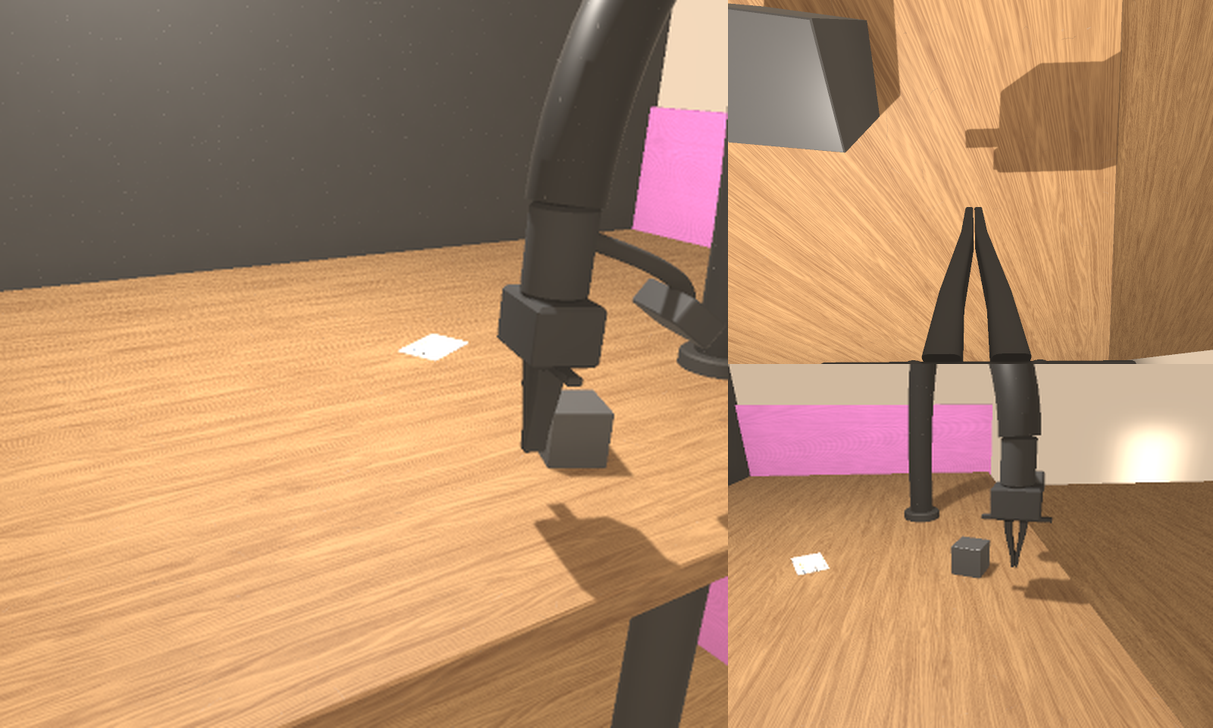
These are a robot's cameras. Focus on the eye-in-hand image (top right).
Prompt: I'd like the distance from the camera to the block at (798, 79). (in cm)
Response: About 8.7 cm from the camera.

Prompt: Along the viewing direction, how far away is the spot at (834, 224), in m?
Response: Estimated at 0.212 m.

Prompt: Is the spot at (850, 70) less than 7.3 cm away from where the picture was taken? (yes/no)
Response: No.

